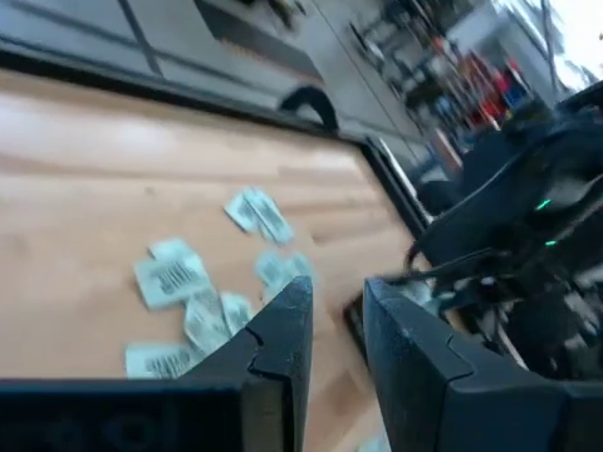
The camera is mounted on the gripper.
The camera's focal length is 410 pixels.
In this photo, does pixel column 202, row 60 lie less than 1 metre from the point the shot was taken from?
no
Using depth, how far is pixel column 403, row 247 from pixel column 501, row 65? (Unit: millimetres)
4205
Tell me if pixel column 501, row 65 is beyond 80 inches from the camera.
yes
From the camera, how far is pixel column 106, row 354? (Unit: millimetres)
246
